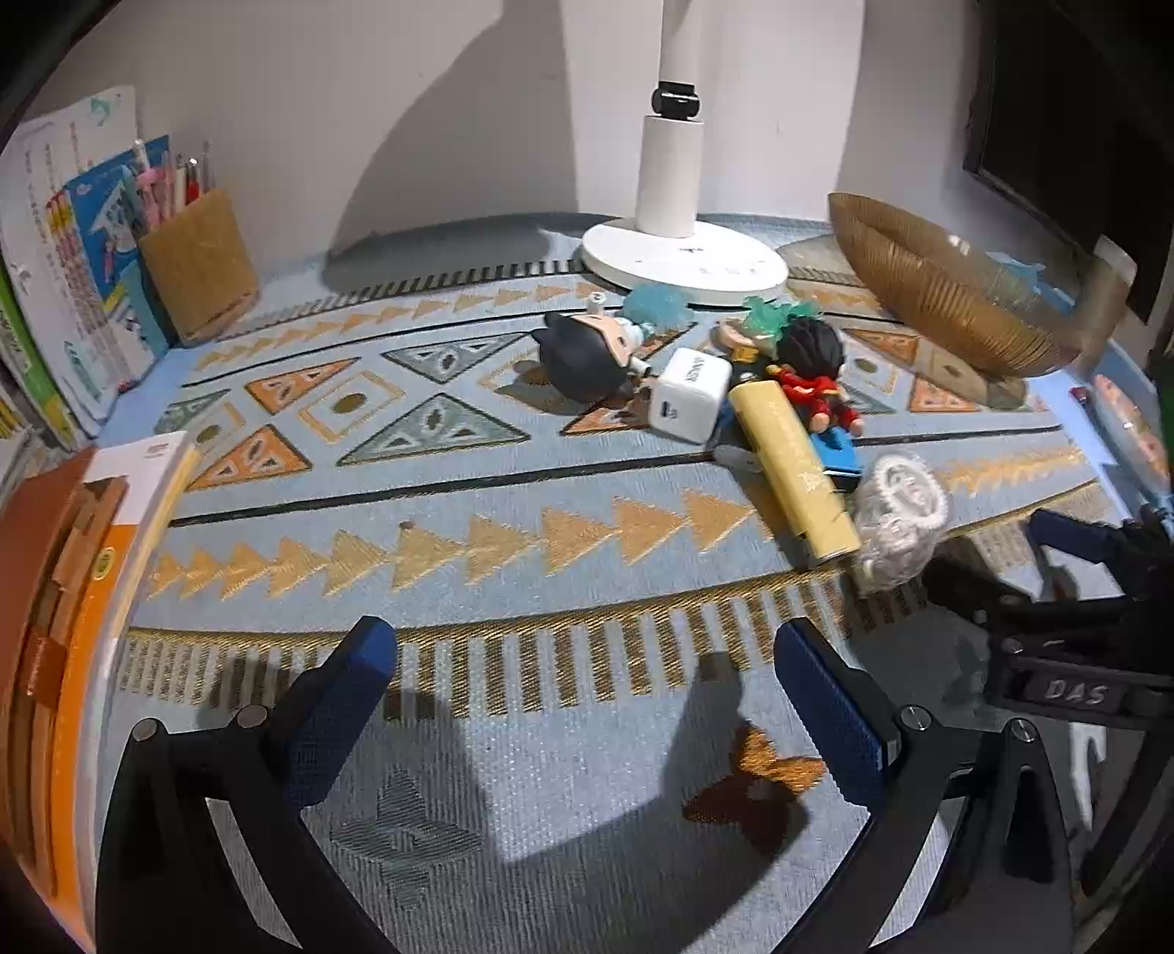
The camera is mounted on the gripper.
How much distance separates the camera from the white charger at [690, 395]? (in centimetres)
Around 16.8 centimetres.
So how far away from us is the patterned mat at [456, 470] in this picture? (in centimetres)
Around 17.5 centimetres.
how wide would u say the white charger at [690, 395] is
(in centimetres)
Around 2.8 centimetres.
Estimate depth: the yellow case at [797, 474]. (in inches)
Around 6.0 inches.
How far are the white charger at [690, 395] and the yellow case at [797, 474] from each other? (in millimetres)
Around 51 millimetres.
